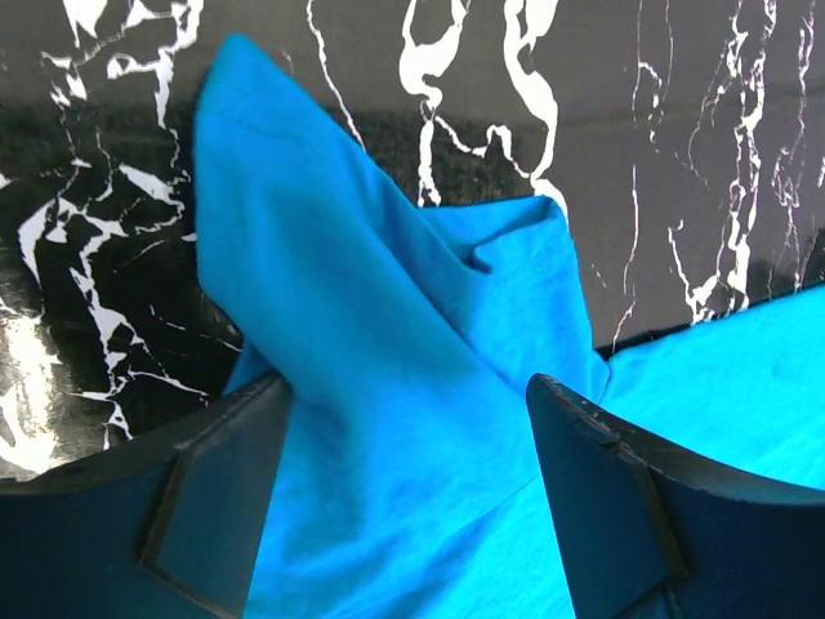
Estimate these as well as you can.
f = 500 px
How far do the fingertips need to slide left or right to match up with the bunched sleeve cloth @ (374, 335)? Give it in cm. Return JSON. Count right as positive.
Answer: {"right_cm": -0.9}
Camera distance of the bunched sleeve cloth @ (374, 335)? Give it in cm. Return JSON.
Answer: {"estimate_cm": 14.0}
